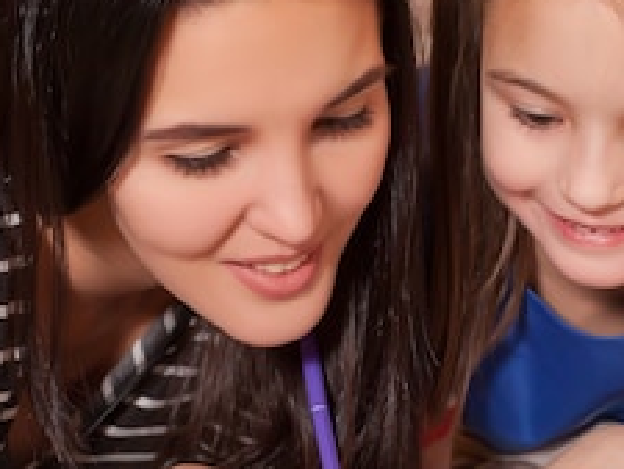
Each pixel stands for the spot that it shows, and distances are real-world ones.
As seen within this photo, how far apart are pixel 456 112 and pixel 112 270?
24 cm

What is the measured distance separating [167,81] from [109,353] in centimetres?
33

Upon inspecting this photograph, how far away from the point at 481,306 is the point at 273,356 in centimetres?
16

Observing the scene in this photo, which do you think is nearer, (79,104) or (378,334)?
(79,104)

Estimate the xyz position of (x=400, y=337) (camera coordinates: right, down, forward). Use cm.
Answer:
(5, 6, 122)

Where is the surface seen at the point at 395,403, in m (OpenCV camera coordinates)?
(0.05, 0.10, 1.23)

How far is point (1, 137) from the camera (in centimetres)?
110

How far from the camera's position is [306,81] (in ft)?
3.37

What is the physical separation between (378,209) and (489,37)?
0.13 meters

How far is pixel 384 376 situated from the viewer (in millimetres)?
1227

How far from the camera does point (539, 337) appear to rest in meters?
1.37

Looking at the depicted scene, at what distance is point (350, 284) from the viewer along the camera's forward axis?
3.97 feet

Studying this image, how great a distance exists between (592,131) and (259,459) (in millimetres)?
297

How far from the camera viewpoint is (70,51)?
103 cm

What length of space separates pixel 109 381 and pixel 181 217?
260mm

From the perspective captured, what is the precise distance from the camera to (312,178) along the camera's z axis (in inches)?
41.2

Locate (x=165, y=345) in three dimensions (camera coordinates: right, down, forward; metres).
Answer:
(-0.09, 0.07, 1.28)

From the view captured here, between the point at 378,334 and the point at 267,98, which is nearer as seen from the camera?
the point at 267,98

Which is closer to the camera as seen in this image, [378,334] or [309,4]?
[309,4]

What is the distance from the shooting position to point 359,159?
42.2 inches

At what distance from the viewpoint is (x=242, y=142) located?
1.03 meters
